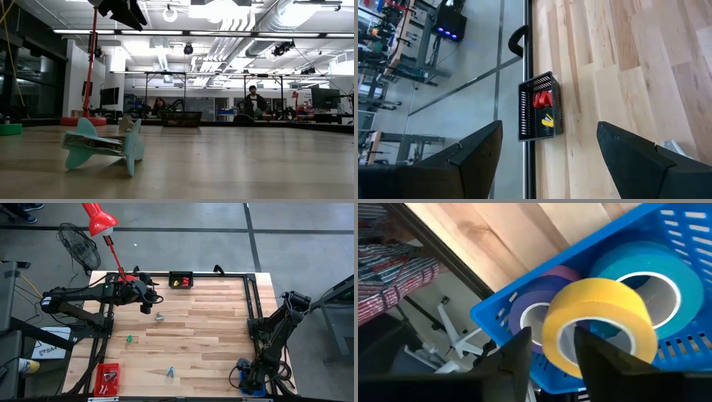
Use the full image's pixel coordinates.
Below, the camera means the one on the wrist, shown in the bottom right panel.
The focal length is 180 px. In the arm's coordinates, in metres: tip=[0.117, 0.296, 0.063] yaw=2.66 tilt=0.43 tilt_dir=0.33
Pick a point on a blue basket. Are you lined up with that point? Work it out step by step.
Blue basket: at (502, 308)
Where the gripper would land: (555, 332)
Error right in the image: about -0.059 m
Error up in the image: about -0.027 m, after correcting for the viewing angle (in raw pixels, the point is above the landing spot)
Image right, in the arm's axes = (cos(yaw), sin(yaw)) = (cos(2.66), sin(2.66)) = (-0.886, 0.463)
Image up, in the arm's axes = (-sin(yaw), cos(yaw)) = (-0.463, -0.886)
Move = error right * image right + error up * image up = -0.059 * (-0.886, 0.463) + (-0.027) * (-0.463, -0.886) = (0.065, -0.003) m
Target = tip + move = (0.117, 0.296) + (0.065, -0.003) = (0.182, 0.293) m
Length of the move = sqrt(0.065^2 + (-0.003)^2) = 0.065 m
Lined up (within 0.02 m)? 0.065 >= 0.02, so no
